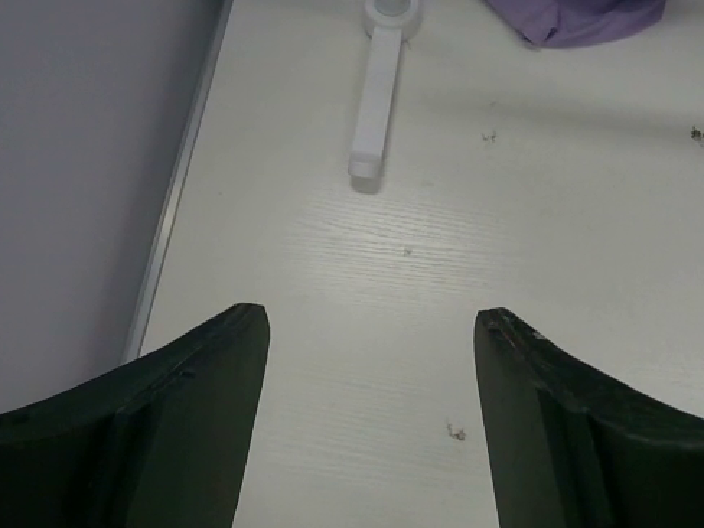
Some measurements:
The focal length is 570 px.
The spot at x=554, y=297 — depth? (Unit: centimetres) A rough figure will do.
48 cm
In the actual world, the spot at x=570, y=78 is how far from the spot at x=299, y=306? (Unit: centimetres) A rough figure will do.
34 cm
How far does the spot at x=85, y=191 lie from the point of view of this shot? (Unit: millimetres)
462 mm
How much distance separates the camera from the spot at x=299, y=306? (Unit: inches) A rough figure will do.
20 in
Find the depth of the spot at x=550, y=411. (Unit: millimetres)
81 mm
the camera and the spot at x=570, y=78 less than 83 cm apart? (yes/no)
yes
